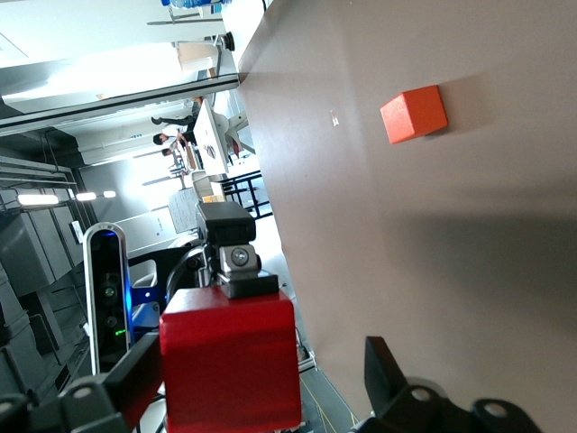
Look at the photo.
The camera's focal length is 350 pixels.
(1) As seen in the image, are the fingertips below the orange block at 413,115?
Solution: yes
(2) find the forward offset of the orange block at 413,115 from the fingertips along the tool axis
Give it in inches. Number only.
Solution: 9.6
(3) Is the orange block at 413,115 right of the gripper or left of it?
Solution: right
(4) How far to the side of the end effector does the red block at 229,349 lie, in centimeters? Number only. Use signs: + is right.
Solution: -1.5
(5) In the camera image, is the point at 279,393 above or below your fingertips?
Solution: below
